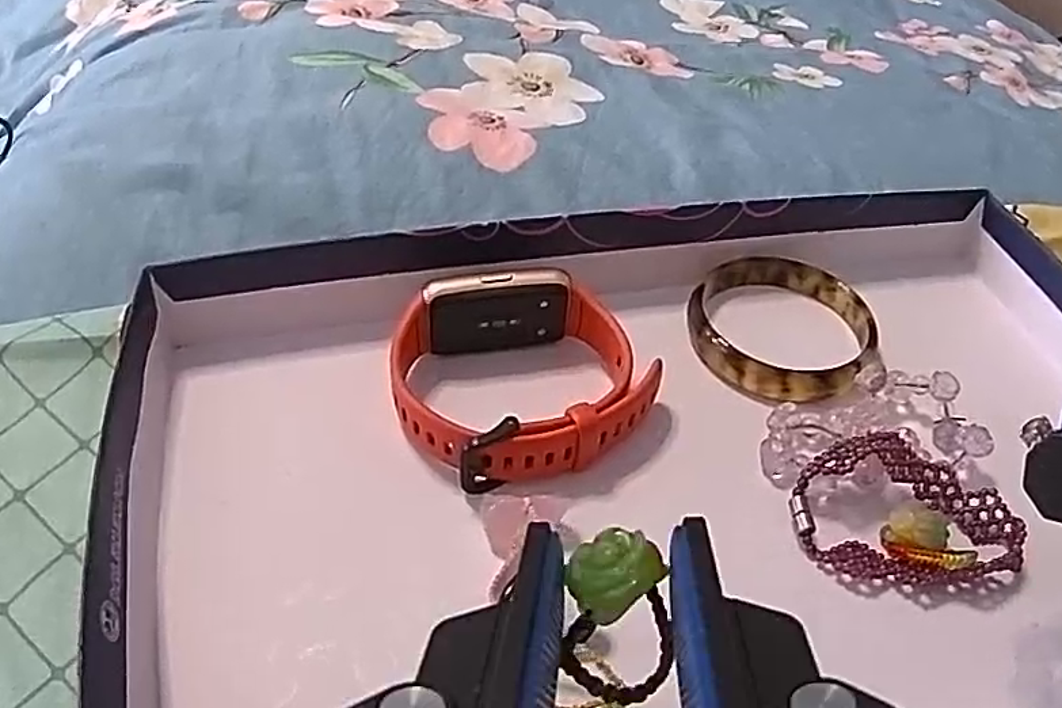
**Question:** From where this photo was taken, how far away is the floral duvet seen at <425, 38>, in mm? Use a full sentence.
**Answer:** In camera coordinates, the floral duvet seen at <425, 38> has a depth of 540 mm.

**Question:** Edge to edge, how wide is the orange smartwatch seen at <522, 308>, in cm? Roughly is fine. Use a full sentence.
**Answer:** In reality, the orange smartwatch seen at <522, 308> is 7 cm wide.

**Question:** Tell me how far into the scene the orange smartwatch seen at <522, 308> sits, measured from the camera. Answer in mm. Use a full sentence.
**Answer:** Seen from the camera, the orange smartwatch seen at <522, 308> lies at a depth of 237 mm.

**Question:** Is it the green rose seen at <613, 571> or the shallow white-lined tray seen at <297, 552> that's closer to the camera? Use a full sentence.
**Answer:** Out of the green rose seen at <613, 571> and the shallow white-lined tray seen at <297, 552>, closest to the camera is the green rose.

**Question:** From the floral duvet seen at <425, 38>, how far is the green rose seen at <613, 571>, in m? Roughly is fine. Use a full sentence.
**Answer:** The estimated distance from the green rose seen at <613, 571> to the floral duvet seen at <425, 38> is 0.49 m.

